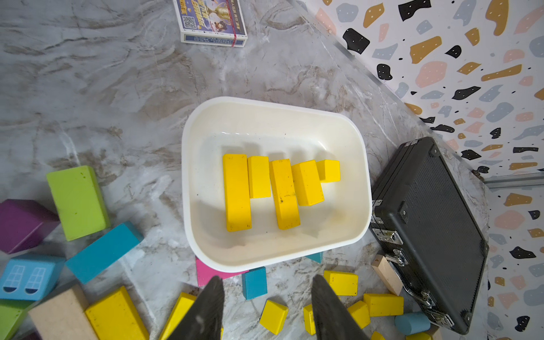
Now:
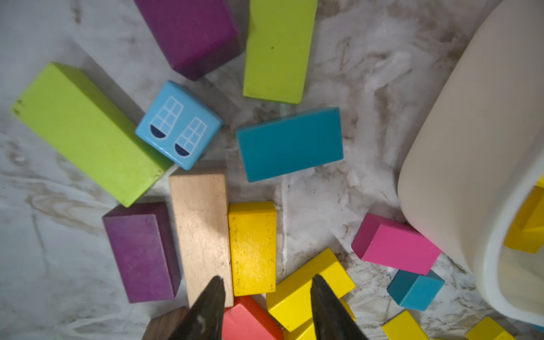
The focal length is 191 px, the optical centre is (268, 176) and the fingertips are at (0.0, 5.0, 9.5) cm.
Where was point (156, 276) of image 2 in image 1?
out of view
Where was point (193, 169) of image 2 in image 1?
[49, 296]
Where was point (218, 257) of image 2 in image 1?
out of view
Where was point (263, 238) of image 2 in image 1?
[118, 312]
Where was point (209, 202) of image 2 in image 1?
[65, 311]
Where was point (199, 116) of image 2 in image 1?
[38, 265]
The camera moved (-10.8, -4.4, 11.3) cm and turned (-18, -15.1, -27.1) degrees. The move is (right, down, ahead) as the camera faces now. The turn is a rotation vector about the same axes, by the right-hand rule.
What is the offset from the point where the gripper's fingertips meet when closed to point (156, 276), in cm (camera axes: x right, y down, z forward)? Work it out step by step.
Match in image 1: out of view, so can't triangulate
Depth ≈ 11.5 cm
Right of the camera ≈ -6.8 cm
Down from the camera ≈ 5.6 cm
Offset = (right, down, depth) - fingertips = (-6.8, 5.6, 11.5) - (0.0, 5.0, 9.5) = (-6.8, 0.6, 2.0) cm
Is that point where the fingertips would close? no
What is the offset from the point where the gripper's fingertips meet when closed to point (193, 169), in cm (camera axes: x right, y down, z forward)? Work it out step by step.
Match in image 1: (49, 296)
Lens distortion: small
Without the rotation = (49, 296) rotated by (18, 15.1, 27.1) degrees = (137, 139)
Shift in x = 137 - 193 = -56 px
Pixels from centre = 137 - 268 = -131 px
Depth = (focal length × move right - pixels from centre × move ahead) / shift = (191 × (-10.8) - (-131) × 11.3) / (-56) = (-2062.8 - (-1480.3)) / (-56) = -582.5 / (-56) = 10.4 cm
Right of the camera = (x - centre x) × depth / focal length = (193 - 268) × 10.4 / 191 = -4.1 cm
Down from the camera = (y - centre y) × depth / focal length = (169 - 176) × 10.4 / 191 = -0.4 cm
Offset = (right, down, depth) - fingertips = (-4.1, -0.4, 10.4) - (0.0, 5.0, 9.5) = (-4.1, -5.4, 0.9) cm
Is that point where the fingertips would close? no
